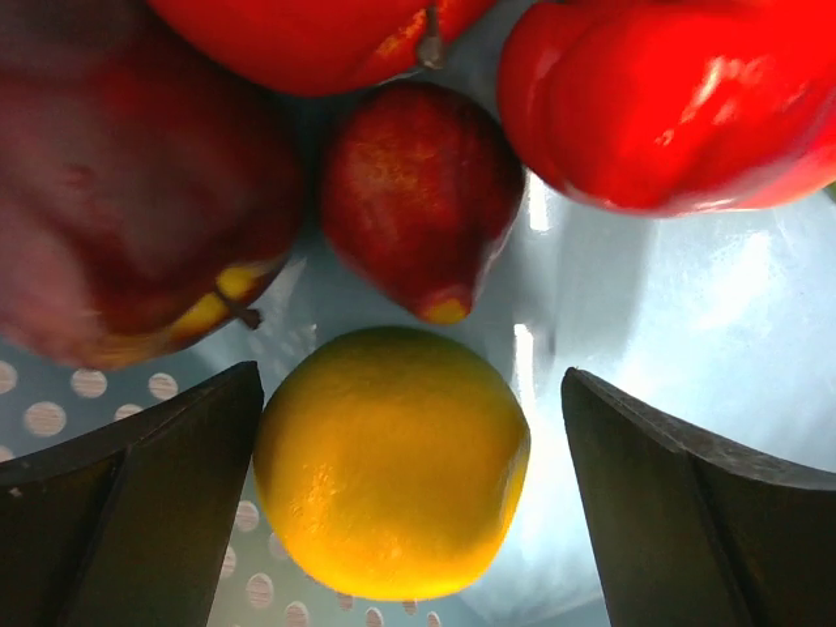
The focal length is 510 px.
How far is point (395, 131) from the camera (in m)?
0.102
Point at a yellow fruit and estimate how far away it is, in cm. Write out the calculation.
Pixel: (393, 444)
Endpoints: (356, 595), (422, 332)
Apparent span = √((422 - 356)² + (595 - 332)²) = 271 px
Actual span ≈ 6.4 cm
Depth = focal length × actual span / apparent span = 510 × 6.4 / 271 = 12.0 cm
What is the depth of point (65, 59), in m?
0.076
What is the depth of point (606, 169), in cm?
8.5
